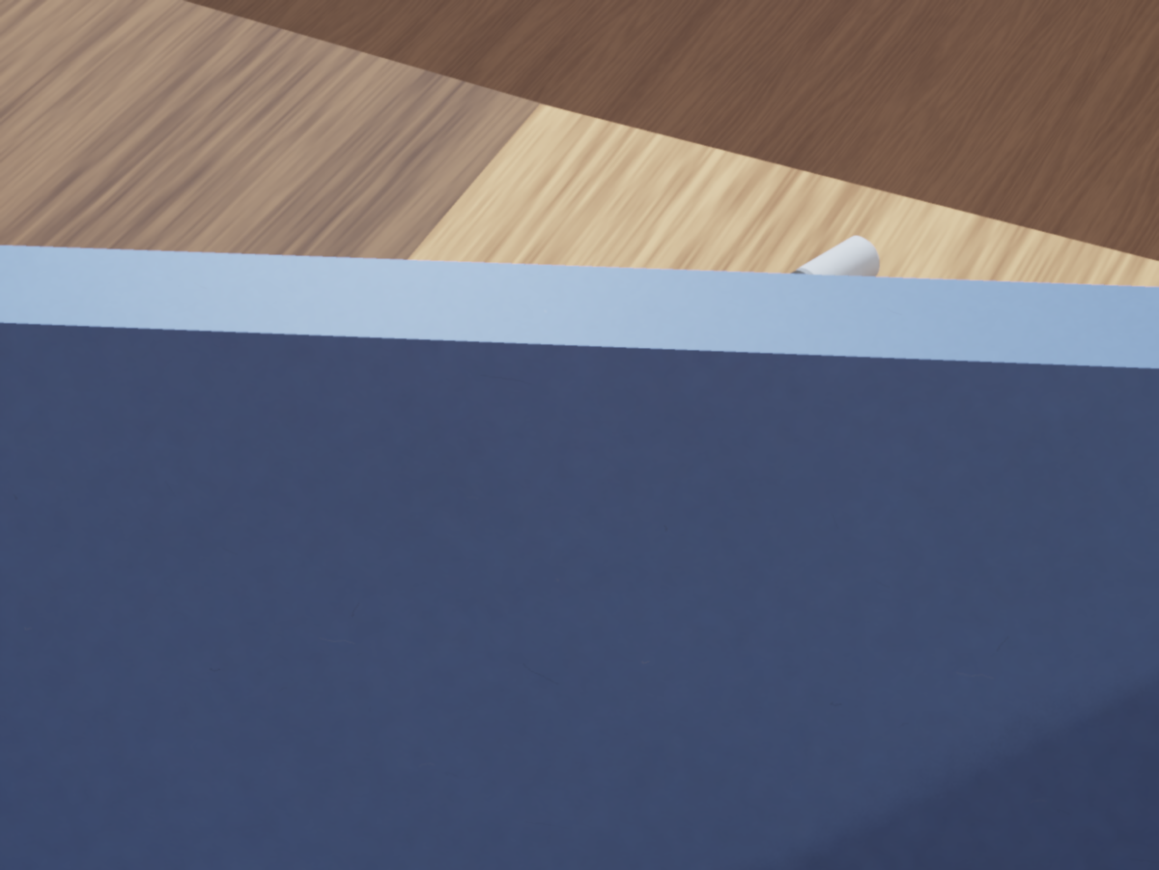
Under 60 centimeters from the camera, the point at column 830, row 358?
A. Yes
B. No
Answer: A. Yes
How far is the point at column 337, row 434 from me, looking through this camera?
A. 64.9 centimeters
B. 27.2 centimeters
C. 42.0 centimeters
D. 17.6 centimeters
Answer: B. 27.2 centimeters
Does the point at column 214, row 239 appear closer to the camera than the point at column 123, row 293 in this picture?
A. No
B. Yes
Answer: A. No
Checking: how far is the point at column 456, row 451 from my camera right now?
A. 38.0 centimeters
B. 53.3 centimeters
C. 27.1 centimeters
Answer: C. 27.1 centimeters
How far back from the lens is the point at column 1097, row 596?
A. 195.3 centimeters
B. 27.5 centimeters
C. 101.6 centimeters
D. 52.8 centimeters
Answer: B. 27.5 centimeters
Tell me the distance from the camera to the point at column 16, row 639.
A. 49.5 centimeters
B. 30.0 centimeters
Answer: B. 30.0 centimeters
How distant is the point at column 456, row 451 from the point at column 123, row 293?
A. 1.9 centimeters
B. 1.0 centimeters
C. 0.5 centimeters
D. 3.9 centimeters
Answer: D. 3.9 centimeters
